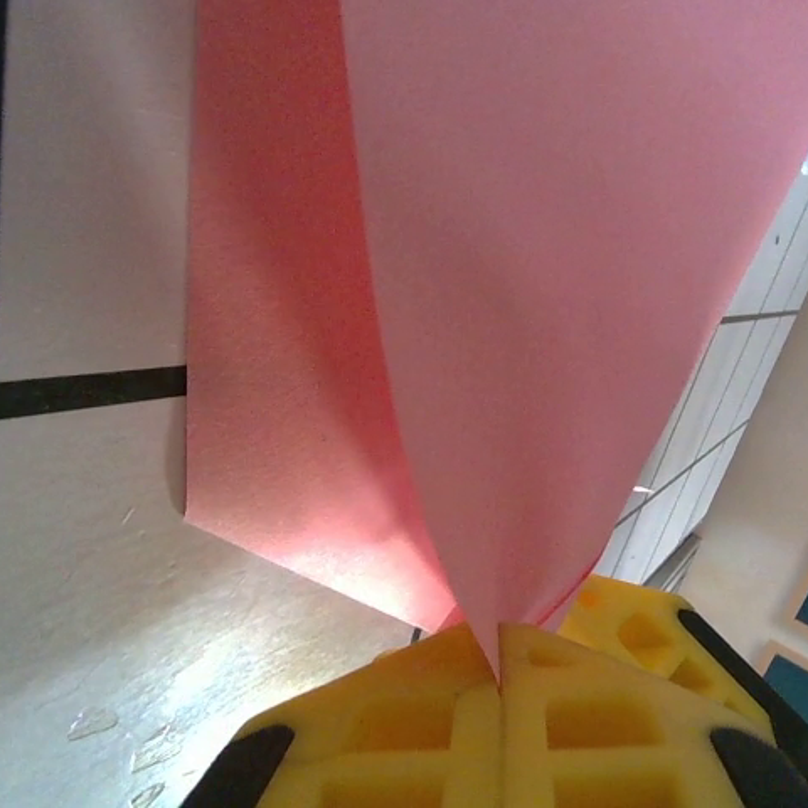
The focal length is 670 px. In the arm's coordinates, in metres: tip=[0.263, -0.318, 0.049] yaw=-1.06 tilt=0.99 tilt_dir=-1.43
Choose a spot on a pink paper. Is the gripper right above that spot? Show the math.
Pink paper: pixel (298, 470)
Going straight down, the gripper lands at: (300, 526)
Error right in the image ≈ 0.003 m
Error up in the image ≈ 0.011 m
Image right, in the arm's axes = (cos(yaw), sin(yaw)) = (cos(-1.06), sin(-1.06)) = (0.489, -0.872)
Image up, in the arm's axes = (-sin(yaw), cos(yaw)) = (0.872, 0.489)
Move = error right × image right + error up × image up = 0.003 × (0.489, -0.872) + 0.011 × (0.872, 0.489) = (0.011, 0.003) m
Target = tip + move = (0.263, -0.318) + (0.011, 0.003) = (0.274, -0.315) m
Length of the move = √(0.011² + 0.003²) = 0.011 m
Lined up (within 0.02 m)? 0.011 < 0.02, so yes
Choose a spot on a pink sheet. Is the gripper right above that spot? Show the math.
Pink sheet: pixel (500, 219)
Going straight down, the gripper lands at: (300, 526)
Error right in the image ≈ 0.048 m
Error up in the image ≈ 0.036 m
Image right, in the arm's axes = (cos(yaw), sin(yaw)) = (cos(-1.06), sin(-1.06)) = (0.489, -0.872)
Image up, in the arm's axes = (-sin(yaw), cos(yaw)) = (0.872, 0.489)
Move = error right × image right + error up × image up = 0.048 × (0.489, -0.872) + 0.036 × (0.872, 0.489) = (0.055, -0.024) m
Target = tip + move = (0.263, -0.318) + (0.055, -0.024) = (0.318, -0.342) m
Length of the move = √(0.055² + (-0.024)²) = 0.060 m
Lined up (within 0.02 m)? 0.060 ≥ 0.02, so no
